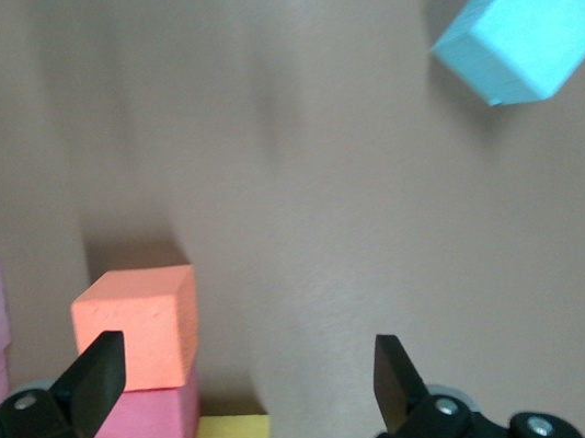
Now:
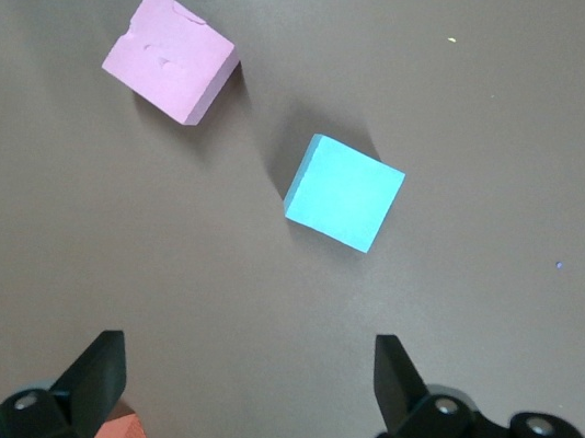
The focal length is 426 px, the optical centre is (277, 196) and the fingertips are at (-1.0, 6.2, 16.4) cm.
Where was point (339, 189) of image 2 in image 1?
[543, 12]
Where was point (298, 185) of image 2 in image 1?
[492, 0]
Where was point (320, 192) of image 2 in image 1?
[521, 10]
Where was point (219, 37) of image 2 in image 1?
out of view
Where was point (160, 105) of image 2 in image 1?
out of view
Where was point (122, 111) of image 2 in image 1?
out of view
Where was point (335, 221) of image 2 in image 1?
[531, 48]
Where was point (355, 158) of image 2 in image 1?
out of view
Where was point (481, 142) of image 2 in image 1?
out of view
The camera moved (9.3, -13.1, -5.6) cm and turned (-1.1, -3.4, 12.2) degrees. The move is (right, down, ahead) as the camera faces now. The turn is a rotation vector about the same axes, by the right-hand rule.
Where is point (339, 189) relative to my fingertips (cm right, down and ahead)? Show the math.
Same point in image 1: (543, 12)
Lens distortion: small
Without the rotation = (543, 12) rotated by (1.1, 3.4, -12.2) degrees = (533, -62)
Disparity in y = -62 - 189 = -251 px
Pixels from centre = -62 - 196 = -258 px
Depth = (focal length * move down - pixels from centre * move ahead) / disparity = (426 * (-13.1) - (-258) * (-5.6)) / (-251) = (-5580.6 - 1444.8) / (-251) = -7025.4 / (-251) = 28.0 cm
Right of the camera = (x - centre x) * depth / focal length = (339 - 277) * 28.0 / 426 = 4.1 cm
Down from the camera = (y - centre y) * depth / focal length = (189 - 196) * 28.0 / 426 = -0.5 cm
From the fingertips = (right, down, depth) - fingertips = (4.1, -0.5, 28.0) - (-1.0, 6.2, 16.4) = (5.1, -6.7, 11.6) cm
Between the fingers? no
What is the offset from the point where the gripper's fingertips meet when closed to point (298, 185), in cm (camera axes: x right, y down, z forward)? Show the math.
Same point in image 1: (492, 0)
Lens distortion: small
Without the rotation = (492, 0) rotated by (1.1, 3.4, -12.2) degrees = (477, -62)
Disparity in y = -62 - 185 = -247 px
Pixels from centre = -62 - 196 = -258 px
Depth = (focal length * move down - pixels from centre * move ahead) / disparity = (426 * (-13.1) - (-258) * (-5.6)) / (-247) = (-5580.6 - 1444.8) / (-247) = -7025.4 / (-247) = 28.4 cm
Right of the camera = (x - centre x) * depth / focal length = (298 - 277) * 28.4 / 426 = 1.4 cm
Down from the camera = (y - centre y) * depth / focal length = (185 - 196) * 28.4 / 426 = -0.7 cm
From the fingertips = (right, down, depth) - fingertips = (1.4, -0.7, 28.4) - (-1.0, 6.2, 16.4) = (2.4, -6.9, 12.0) cm
Between the fingers? no
